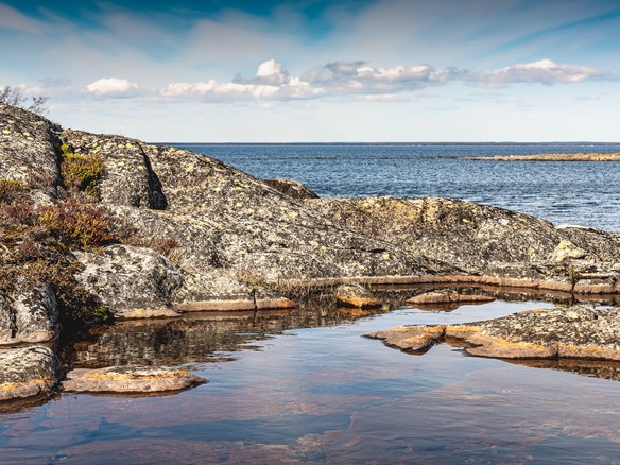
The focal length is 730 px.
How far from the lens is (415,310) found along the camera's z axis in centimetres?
1970

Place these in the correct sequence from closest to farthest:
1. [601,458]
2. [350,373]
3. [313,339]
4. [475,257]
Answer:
[601,458] → [350,373] → [313,339] → [475,257]

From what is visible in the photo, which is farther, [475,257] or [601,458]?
[475,257]

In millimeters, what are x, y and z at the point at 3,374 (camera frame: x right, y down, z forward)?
(-4828, 2238, 11769)

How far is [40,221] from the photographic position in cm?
1963

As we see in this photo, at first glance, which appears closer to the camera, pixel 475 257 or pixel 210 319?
pixel 210 319

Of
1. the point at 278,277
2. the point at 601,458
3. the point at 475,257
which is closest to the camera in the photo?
the point at 601,458

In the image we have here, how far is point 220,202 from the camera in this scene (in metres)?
26.6

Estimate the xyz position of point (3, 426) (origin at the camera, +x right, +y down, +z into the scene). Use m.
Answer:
(-4.18, 2.65, 10.18)

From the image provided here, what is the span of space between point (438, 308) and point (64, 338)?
975 centimetres

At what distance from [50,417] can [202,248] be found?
1165 centimetres

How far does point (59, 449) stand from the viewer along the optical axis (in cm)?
929

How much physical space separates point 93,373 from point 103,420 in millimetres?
2094

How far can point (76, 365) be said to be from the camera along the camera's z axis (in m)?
13.6

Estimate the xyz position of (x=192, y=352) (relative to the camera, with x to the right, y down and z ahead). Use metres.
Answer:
(-2.35, 2.42, 14.78)

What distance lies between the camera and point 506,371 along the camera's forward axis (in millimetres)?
13348

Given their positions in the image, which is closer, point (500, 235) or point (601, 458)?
point (601, 458)

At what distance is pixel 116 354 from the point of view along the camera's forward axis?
14.6 m

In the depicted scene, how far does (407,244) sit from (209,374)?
14757mm

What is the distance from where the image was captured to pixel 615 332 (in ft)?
47.1

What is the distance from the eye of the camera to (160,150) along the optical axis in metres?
28.9

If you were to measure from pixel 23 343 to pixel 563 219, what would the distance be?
166ft

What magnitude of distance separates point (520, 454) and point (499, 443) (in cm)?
46
